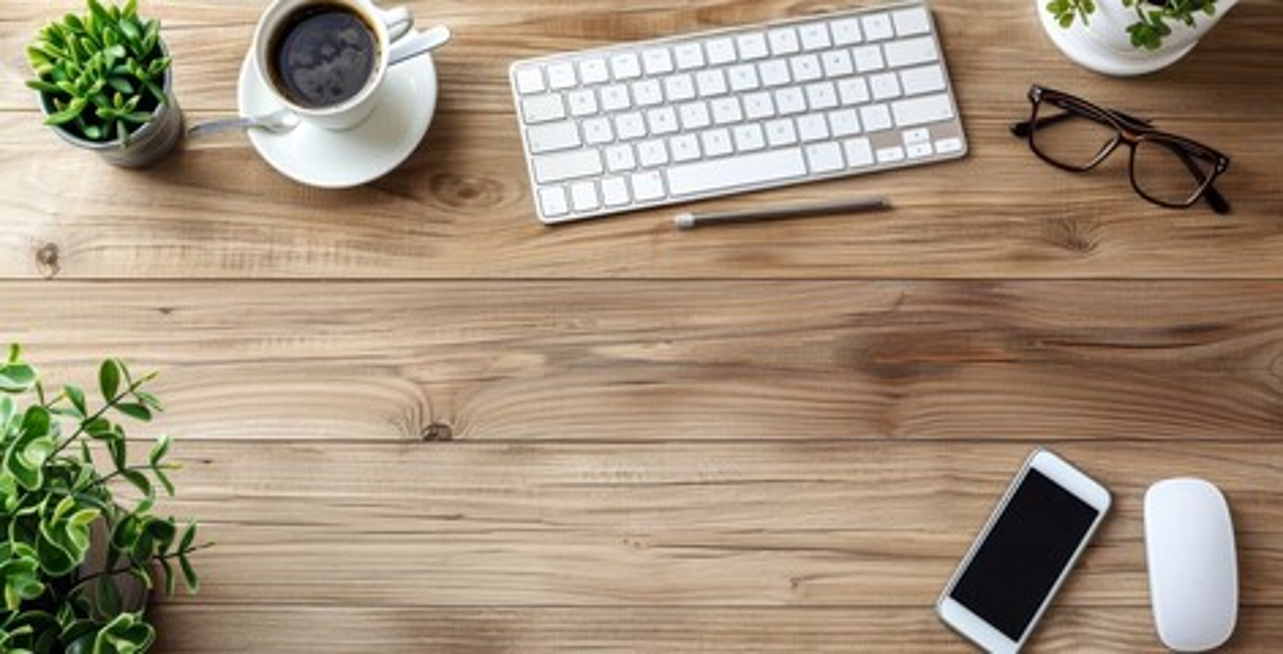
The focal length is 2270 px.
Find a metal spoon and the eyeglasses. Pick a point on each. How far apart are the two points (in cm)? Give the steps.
Metal spoon: at (246, 123), depth ≈ 143.8 cm
Eyeglasses: at (1112, 129), depth ≈ 148.7 cm
Difference across the image ≈ 55.9 cm
Depth difference = 148.7 − 143.8 = 4.9 cm
Total distance = √(difference across the image² + depth difference²) = √(55.9² + 4.9²) = 56.1 cm
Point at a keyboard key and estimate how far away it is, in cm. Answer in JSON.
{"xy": [736, 173], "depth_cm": 147.3}
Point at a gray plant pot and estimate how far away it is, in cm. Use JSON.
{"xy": [140, 137], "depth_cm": 142.0}
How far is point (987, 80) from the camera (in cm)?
150.0
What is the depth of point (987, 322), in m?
1.472
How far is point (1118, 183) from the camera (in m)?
1.489
